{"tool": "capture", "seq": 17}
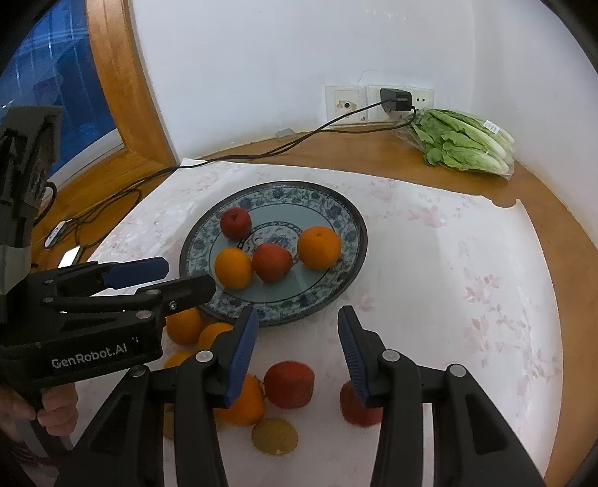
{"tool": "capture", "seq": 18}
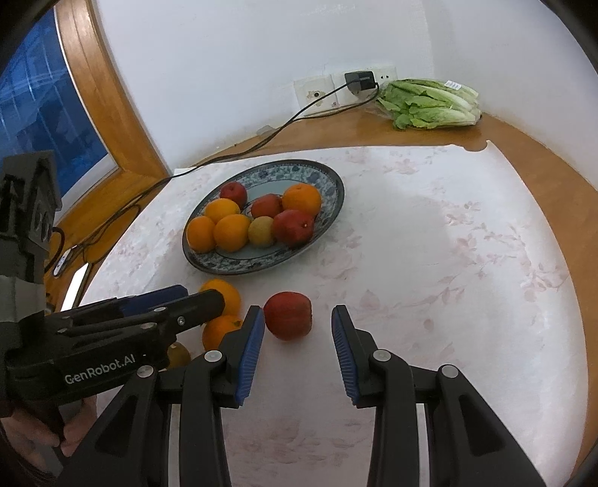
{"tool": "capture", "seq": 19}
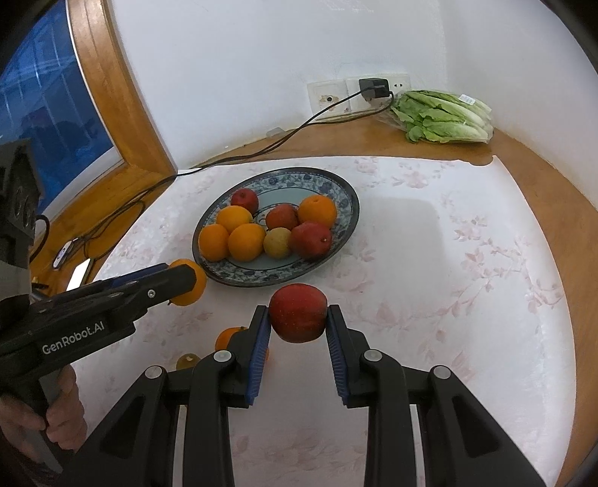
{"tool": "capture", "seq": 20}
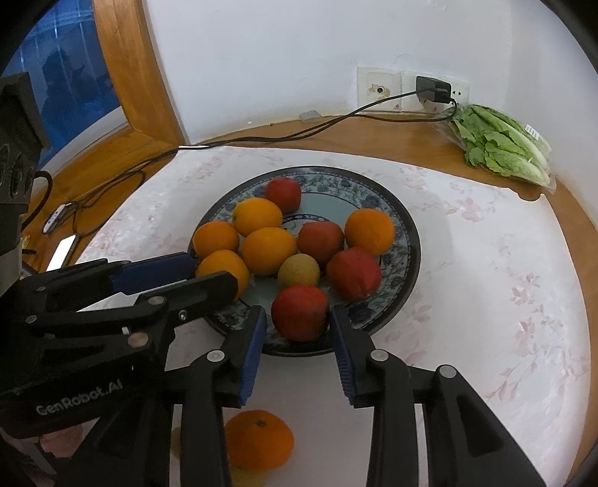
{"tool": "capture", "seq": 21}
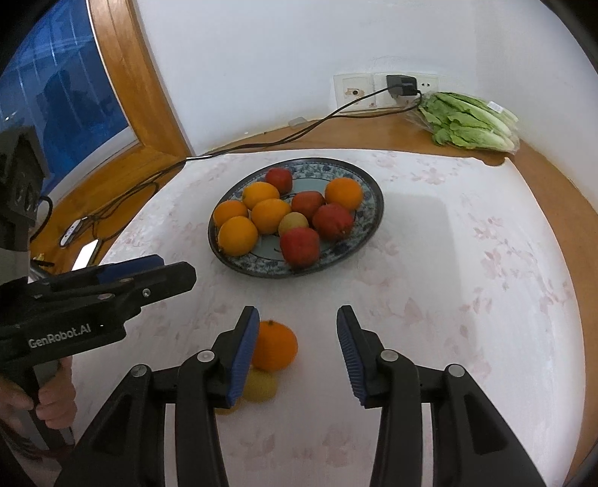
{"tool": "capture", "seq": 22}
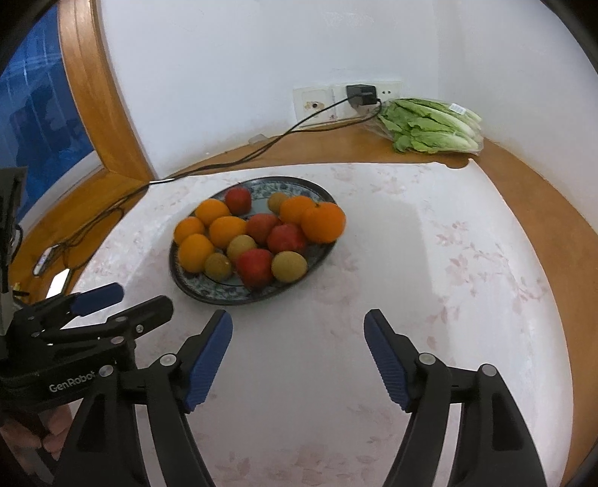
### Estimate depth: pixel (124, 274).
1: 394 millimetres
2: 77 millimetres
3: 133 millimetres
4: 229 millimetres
4

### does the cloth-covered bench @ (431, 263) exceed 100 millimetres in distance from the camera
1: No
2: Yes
2

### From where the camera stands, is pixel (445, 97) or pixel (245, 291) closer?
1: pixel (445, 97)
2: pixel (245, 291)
2

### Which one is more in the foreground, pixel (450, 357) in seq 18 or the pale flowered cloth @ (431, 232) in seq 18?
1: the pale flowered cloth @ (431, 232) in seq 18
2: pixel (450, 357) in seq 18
2

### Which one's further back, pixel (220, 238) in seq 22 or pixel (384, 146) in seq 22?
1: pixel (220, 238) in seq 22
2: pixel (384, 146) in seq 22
2

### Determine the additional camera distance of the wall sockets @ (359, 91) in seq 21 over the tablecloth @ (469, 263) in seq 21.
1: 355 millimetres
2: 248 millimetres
2

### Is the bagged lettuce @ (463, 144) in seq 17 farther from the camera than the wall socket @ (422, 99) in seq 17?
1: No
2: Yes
1

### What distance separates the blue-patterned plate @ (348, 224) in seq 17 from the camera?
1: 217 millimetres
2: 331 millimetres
1

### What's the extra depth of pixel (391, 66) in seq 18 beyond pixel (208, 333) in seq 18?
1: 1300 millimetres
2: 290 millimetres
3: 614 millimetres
2

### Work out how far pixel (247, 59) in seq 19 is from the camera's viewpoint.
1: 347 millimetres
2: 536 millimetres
1

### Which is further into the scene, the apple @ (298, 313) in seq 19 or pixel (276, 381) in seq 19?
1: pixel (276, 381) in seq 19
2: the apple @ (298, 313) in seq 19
1

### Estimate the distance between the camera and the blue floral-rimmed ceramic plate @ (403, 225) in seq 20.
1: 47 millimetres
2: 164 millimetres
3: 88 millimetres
2

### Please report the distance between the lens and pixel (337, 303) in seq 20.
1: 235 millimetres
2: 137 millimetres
2

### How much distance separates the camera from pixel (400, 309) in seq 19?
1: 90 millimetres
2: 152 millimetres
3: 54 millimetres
2

